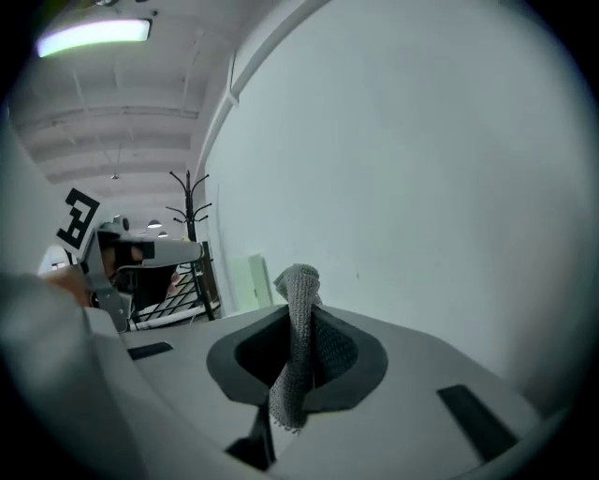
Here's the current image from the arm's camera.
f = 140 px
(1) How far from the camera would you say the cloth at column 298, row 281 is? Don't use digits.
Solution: ten centimetres
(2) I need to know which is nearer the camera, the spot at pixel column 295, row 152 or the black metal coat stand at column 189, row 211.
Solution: the spot at pixel column 295, row 152
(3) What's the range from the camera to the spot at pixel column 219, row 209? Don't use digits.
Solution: one hundred four centimetres
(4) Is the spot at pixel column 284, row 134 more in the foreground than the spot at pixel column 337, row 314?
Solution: no
